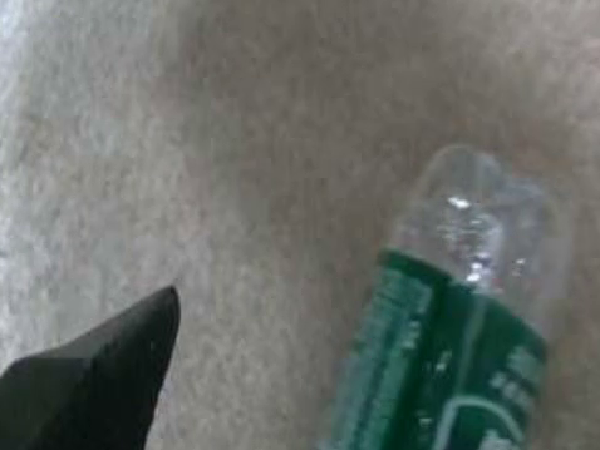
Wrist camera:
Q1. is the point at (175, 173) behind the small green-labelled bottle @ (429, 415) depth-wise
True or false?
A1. True.

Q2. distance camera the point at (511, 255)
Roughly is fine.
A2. 0.16 metres.

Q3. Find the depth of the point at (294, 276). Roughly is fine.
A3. 0.24 metres.

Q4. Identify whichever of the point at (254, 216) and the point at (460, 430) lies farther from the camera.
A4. The point at (254, 216).

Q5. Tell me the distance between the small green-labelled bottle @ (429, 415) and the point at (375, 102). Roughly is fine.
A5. 0.12 metres.

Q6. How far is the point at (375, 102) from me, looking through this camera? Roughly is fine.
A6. 0.25 metres.

